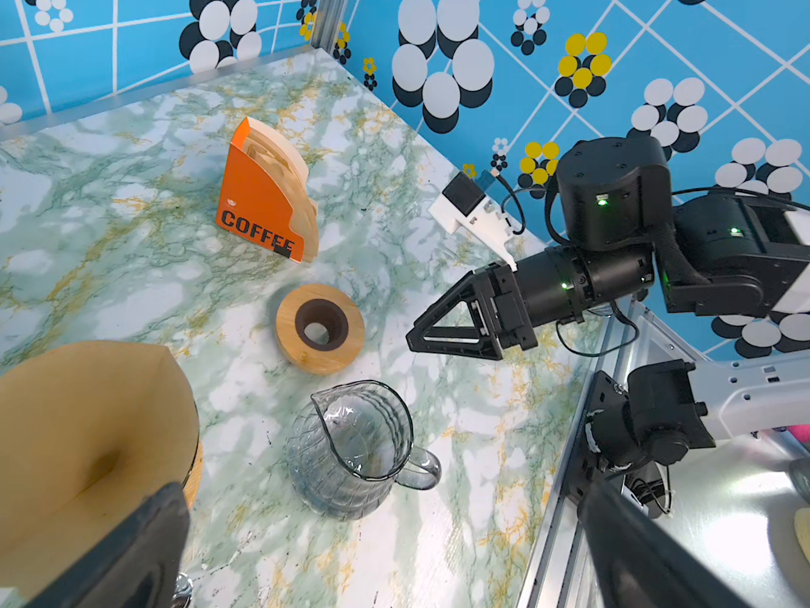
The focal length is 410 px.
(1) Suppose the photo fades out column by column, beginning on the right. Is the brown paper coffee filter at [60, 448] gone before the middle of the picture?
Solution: No.
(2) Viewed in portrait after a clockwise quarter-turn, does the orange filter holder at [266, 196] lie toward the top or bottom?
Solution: Top.
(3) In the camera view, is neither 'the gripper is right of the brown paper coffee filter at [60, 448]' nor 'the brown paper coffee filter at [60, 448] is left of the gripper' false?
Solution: Yes.
